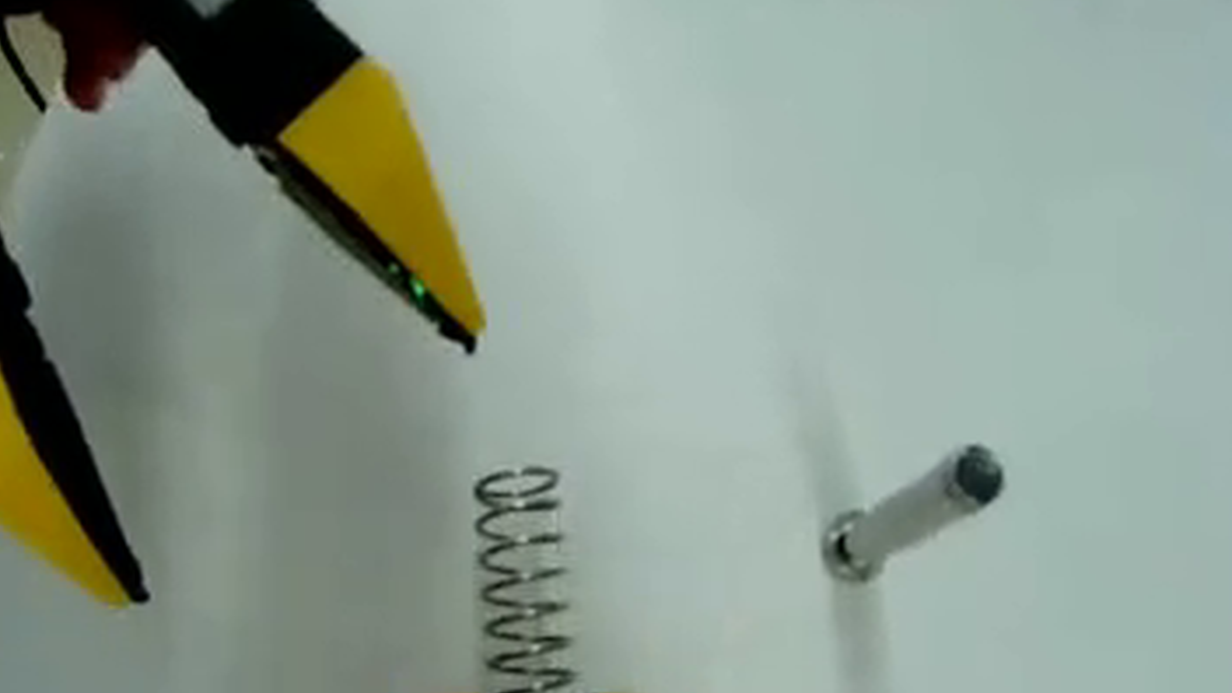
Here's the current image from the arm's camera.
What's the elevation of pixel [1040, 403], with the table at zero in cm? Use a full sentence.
Relative to the table, the height of pixel [1040, 403] is 0.0 centimeters.
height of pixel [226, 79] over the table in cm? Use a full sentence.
Measured up from the table, pixel [226, 79] is at 9.1 centimeters.
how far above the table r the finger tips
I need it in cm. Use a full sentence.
To bring its tips level with the table, the hand must descend 2.7 centimeters.
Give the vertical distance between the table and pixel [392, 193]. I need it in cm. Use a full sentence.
Relative to the table, the height of pixel [392, 193] is 7.5 centimeters.
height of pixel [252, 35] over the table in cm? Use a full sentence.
Relative to the table, the height of pixel [252, 35] is 9.5 centimeters.
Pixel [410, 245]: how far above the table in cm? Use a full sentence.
Pixel [410, 245] is 6.9 centimeters above the table.
